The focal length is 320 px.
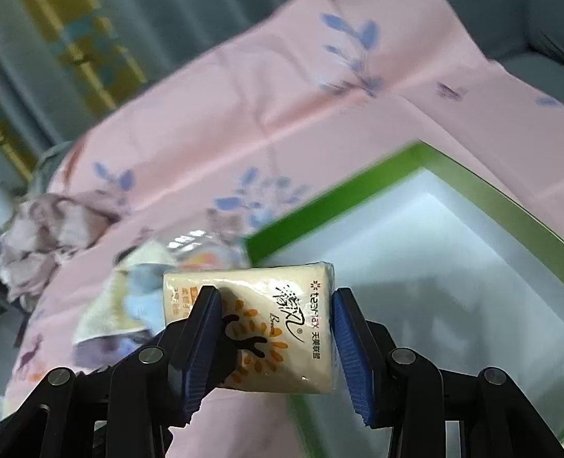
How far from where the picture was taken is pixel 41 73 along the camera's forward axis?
2.565 feet

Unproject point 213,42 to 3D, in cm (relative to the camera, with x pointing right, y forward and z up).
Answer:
(-21.8, 88.4, 59.6)

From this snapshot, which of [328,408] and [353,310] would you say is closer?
[353,310]

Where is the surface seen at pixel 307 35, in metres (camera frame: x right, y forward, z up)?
(0.050, 0.514, 0.357)

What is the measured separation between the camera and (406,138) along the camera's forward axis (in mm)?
404

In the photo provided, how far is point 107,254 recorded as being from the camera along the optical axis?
56.3cm

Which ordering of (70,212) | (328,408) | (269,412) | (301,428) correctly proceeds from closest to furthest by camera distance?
(301,428)
(328,408)
(269,412)
(70,212)

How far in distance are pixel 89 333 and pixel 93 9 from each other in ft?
3.35

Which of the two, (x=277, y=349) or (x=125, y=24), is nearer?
(x=277, y=349)

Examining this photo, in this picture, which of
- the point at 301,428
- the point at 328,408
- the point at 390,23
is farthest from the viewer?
the point at 390,23

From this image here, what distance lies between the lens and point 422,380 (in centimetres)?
6.8

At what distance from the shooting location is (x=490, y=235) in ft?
0.78

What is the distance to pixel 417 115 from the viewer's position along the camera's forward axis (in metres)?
0.43

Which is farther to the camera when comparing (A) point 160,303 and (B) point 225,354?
(A) point 160,303

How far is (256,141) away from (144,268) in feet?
1.24

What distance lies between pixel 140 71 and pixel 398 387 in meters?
1.15

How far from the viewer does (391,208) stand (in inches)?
12.37

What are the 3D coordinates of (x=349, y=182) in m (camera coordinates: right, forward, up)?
(0.061, 0.284, 0.042)

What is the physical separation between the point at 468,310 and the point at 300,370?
0.18m

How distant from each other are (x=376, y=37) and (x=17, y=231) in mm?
877

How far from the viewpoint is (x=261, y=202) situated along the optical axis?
45.3 centimetres

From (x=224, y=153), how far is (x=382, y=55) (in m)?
0.36

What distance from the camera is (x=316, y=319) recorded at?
0.11 m
